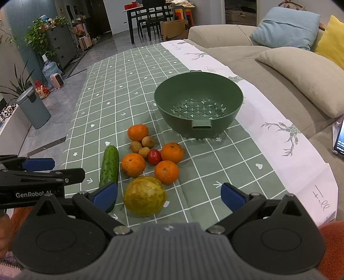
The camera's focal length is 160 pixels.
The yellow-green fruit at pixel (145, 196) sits 22.2 cm from the camera.
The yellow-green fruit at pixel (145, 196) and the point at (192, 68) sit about 53.8 cm from each other.
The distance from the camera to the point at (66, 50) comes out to 237.1 cm.
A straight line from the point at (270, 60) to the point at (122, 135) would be 62.6 cm long.
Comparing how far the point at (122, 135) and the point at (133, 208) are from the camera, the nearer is the point at (133, 208).
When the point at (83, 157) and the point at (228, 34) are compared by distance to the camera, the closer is the point at (83, 157).
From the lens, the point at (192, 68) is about 58.5 cm away.
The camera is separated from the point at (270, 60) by 49.9 cm.
